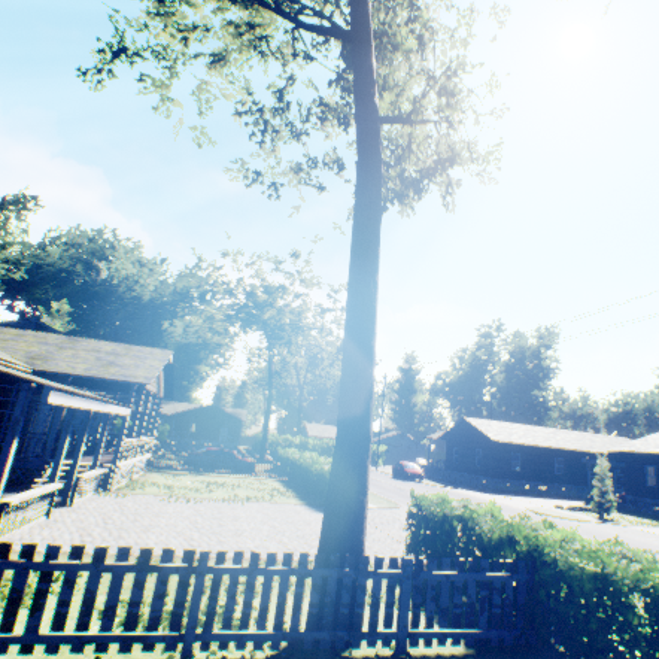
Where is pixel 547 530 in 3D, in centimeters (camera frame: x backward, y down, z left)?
(-858, 370, -407)

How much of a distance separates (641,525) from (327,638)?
27.3 meters

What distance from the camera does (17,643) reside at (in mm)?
6476

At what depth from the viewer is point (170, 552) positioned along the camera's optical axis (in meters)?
7.00

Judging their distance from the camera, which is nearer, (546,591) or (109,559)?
(546,591)

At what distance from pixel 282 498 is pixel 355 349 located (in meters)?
17.7

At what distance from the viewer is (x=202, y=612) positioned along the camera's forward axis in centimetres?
841

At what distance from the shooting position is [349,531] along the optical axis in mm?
7732

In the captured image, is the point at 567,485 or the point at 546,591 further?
the point at 567,485

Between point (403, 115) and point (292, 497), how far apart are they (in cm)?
1964

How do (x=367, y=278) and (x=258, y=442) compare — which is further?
(x=258, y=442)

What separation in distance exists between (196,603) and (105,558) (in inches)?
52.5

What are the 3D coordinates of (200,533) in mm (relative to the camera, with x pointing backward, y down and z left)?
(-14659, 5842, 3596)

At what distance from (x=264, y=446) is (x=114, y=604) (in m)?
47.6

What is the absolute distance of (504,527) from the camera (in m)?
8.91

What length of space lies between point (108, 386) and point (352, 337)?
22736mm

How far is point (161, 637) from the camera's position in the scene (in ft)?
22.2

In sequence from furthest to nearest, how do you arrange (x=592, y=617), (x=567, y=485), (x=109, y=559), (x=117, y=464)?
1. (x=567, y=485)
2. (x=117, y=464)
3. (x=109, y=559)
4. (x=592, y=617)

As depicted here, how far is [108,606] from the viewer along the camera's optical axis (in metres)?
6.75

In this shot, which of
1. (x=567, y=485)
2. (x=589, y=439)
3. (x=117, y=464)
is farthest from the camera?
(x=589, y=439)

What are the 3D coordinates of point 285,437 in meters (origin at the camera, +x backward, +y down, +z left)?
(-72.92, 15.86, 5.97)

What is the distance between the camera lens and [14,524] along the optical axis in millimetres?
12612

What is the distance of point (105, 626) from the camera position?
6705mm
